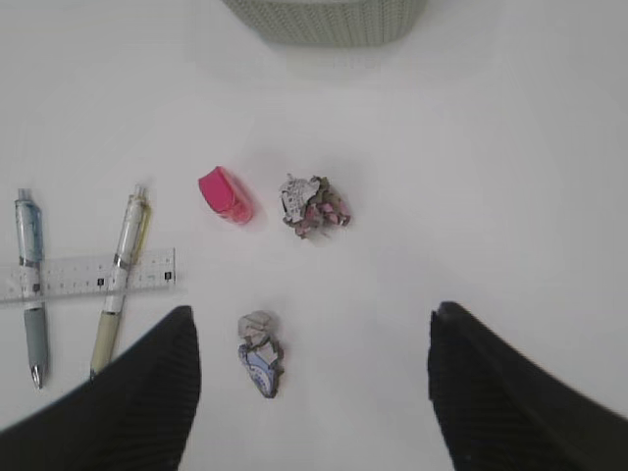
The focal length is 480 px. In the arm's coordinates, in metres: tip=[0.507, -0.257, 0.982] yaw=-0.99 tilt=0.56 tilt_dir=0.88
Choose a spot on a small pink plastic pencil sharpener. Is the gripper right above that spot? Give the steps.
Small pink plastic pencil sharpener: at (223, 193)
Where the gripper would land: (361, 287)
Gap right in the image ≈ -0.084 m
Gap up in the image ≈ 0.061 m
Image right, in the arm's axes = (cos(yaw), sin(yaw)) = (cos(-0.99), sin(-0.99)) = (0.549, -0.836)
Image up, in the arm's axes = (-sin(yaw), cos(yaw)) = (0.836, 0.549)
Move = gap right * image right + gap up * image up = -0.084 * (0.549, -0.836) + 0.061 * (0.836, 0.549) = (0.005, 0.104) m
Goal = tip + move = (0.507, -0.257) + (0.005, 0.104) = (0.512, -0.153) m
Length of the move = sqrt(0.005^2 + 0.104^2) = 0.104 m
Lined up (within 0.02 m)? 0.104 >= 0.02, so no
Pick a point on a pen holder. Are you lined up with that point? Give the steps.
Pen holder: at (340, 24)
Where the gripper would land: (361, 287)
Gap right in the image ≈ -0.008 m
Gap up in the image ≈ 0.163 m
Image right, in the arm's axes = (cos(yaw), sin(yaw)) = (cos(-0.99), sin(-0.99)) = (0.549, -0.836)
Image up, in the arm's axes = (-sin(yaw), cos(yaw)) = (0.836, 0.549)
Move = gap right * image right + gap up * image up = -0.008 * (0.549, -0.836) + 0.163 * (0.836, 0.549) = (0.132, 0.096) m
Goal = tip + move = (0.507, -0.257) + (0.132, 0.096) = (0.639, -0.161) m
Length of the move = sqrt(0.132^2 + 0.096^2) = 0.163 m
Lined up (within 0.02 m)? 0.163 >= 0.02, so no
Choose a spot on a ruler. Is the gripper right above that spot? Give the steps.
Ruler: at (75, 277)
Where the gripper would land: (361, 287)
Gap right in the image ≈ -0.201 m
Gap up in the image ≈ 0.009 m
Image right, in the arm's axes = (cos(yaw), sin(yaw)) = (cos(-0.99), sin(-0.99)) = (0.549, -0.836)
Image up, in the arm's axes = (-sin(yaw), cos(yaw)) = (0.836, 0.549)
Move = gap right * image right + gap up * image up = -0.201 * (0.549, -0.836) + 0.009 * (0.836, 0.549) = (-0.103, 0.173) m
Goal = tip + move = (0.507, -0.257) + (-0.103, 0.173) = (0.404, -0.084) m
Length of the move = sqrt((-0.103)^2 + 0.173^2) = 0.201 m
Lined up (within 0.02 m)? 0.201 >= 0.02, so no
